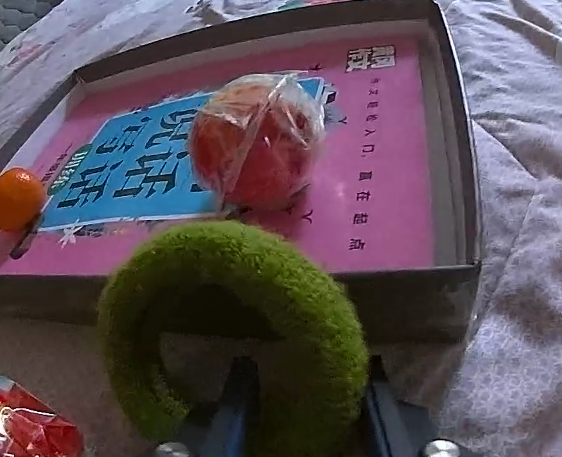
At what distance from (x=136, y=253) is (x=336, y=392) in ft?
0.207

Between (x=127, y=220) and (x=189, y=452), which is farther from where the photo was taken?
(x=127, y=220)

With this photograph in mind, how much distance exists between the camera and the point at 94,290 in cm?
14.5

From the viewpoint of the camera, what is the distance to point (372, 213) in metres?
0.162

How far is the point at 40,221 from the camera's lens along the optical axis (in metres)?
0.239

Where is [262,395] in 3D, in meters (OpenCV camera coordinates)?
(-0.006, 0.046, 0.115)

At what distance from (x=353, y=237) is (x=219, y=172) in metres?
0.053

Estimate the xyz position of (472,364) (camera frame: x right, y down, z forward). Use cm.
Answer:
(5.7, 4.0, 11.5)

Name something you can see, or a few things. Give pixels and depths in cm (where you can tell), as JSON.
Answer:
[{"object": "wrapped red snack ball", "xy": [260, 142], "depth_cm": 13.9}, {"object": "green fuzzy ring", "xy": [236, 350]}, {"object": "grey box", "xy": [462, 132]}]

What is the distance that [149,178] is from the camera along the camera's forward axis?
0.740ft

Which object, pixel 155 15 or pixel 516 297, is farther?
pixel 155 15

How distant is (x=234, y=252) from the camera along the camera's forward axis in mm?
101

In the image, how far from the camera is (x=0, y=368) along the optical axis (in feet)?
0.557

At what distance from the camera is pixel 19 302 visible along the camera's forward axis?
174 mm

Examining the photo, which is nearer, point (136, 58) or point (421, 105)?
point (421, 105)

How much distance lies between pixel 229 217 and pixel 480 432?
0.425 ft

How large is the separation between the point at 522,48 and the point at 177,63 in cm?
25.2

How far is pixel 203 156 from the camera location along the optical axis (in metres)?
0.153
